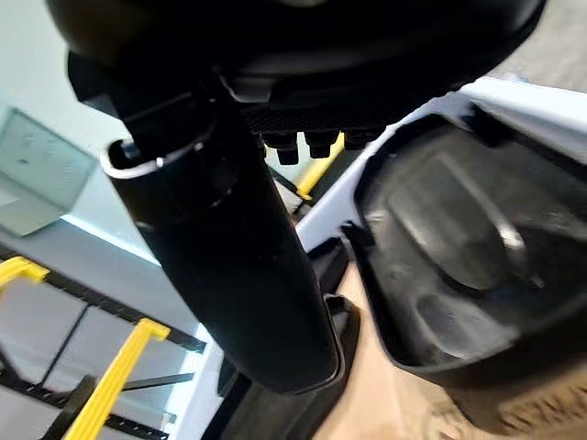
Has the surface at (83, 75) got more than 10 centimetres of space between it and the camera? No.
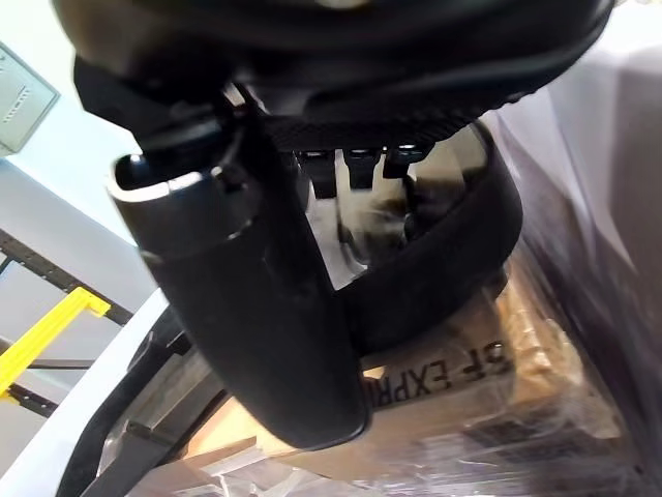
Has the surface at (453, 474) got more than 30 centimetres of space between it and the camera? No.
